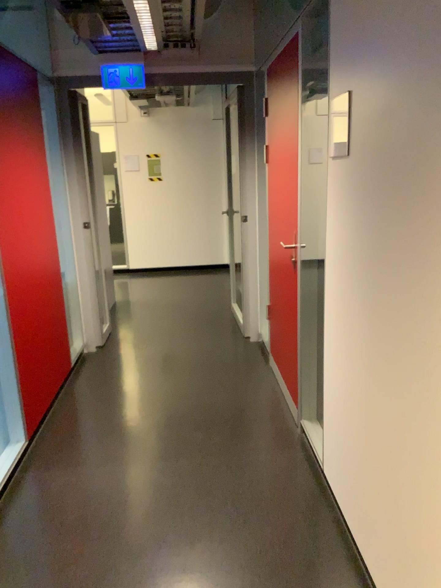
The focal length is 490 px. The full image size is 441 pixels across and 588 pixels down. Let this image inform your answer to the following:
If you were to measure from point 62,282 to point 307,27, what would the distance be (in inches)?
89.0

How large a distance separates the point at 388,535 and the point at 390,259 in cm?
84

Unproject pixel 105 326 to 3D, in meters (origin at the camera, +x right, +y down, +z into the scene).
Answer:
(-1.05, 0.36, 4.52)

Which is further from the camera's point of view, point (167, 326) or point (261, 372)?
point (167, 326)

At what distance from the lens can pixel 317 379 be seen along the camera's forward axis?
2.55 metres

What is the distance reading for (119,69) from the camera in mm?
3672

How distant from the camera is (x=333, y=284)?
201 centimetres

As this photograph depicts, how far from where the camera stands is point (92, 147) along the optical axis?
4.09 metres

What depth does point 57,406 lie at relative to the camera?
3168 millimetres

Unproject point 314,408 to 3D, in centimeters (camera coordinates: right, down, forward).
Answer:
(50, 64, 258)

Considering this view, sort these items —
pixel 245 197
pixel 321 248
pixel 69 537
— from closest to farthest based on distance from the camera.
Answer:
pixel 69 537 → pixel 321 248 → pixel 245 197

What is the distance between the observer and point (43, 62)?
11.9ft

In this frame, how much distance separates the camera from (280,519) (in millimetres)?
2094

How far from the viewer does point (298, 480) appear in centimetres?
234

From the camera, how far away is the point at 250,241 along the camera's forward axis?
4.25 meters

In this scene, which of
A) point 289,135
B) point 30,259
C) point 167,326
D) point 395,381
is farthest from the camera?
point 167,326

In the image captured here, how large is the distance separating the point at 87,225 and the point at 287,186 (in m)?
2.06

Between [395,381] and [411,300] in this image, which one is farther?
[395,381]

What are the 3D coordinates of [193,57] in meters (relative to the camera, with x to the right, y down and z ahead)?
(-0.20, -1.71, 3.65)

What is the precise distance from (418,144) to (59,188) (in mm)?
2854

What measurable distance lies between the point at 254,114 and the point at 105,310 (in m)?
2.14

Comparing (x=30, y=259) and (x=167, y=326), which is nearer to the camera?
(x=30, y=259)

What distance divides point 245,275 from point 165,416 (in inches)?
69.6
